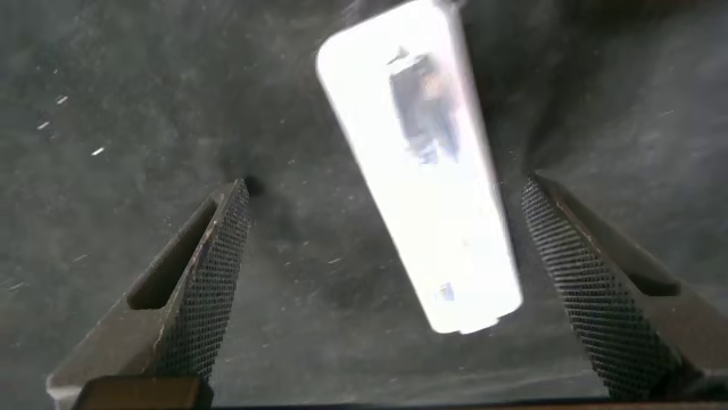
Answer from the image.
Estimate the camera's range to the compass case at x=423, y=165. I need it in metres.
about 0.118m
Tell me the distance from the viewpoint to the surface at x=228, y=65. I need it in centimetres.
about 10.4cm
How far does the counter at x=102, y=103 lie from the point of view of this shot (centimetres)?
about 10.6cm
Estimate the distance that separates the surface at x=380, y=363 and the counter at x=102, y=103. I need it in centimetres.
about 16.1cm
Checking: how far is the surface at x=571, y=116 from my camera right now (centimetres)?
about 12.3cm
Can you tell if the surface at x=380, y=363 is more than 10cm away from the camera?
yes
